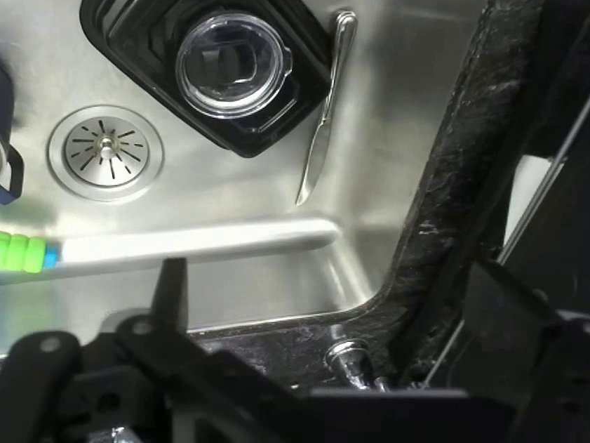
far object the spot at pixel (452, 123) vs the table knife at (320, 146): the table knife at (320, 146)
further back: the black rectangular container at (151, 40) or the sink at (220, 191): the sink
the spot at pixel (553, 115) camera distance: 37.0 centimeters
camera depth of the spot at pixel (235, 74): 40.6 centimeters
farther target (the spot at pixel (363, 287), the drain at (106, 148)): the spot at pixel (363, 287)
